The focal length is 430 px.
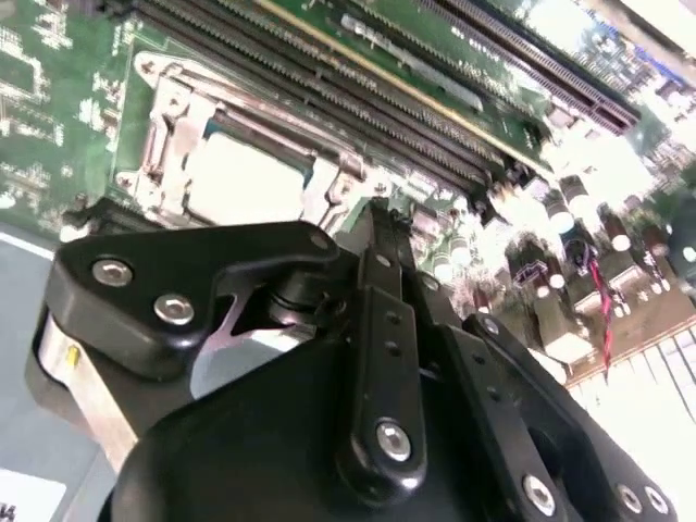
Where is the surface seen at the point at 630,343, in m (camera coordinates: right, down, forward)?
(0.115, 0.034, 0.172)

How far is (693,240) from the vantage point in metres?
0.162

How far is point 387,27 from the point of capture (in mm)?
130

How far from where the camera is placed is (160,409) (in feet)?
0.218

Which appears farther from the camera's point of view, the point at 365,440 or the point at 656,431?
the point at 656,431

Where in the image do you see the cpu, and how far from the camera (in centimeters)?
(241, 181), 16.8 centimeters

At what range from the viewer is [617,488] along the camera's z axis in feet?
0.250

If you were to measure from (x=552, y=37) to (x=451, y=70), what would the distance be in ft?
0.100

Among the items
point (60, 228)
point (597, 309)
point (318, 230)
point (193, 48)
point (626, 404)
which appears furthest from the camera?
point (626, 404)

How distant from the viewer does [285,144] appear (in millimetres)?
160

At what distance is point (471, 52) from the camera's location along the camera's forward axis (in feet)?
0.437

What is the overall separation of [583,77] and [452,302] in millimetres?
116

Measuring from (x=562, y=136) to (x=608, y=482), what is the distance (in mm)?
113

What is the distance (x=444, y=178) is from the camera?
0.532 ft

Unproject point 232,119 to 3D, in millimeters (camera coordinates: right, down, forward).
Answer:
(-41, -50, 155)

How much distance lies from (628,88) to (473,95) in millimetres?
52

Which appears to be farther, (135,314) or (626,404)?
(626,404)

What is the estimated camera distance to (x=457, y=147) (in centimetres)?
15.3
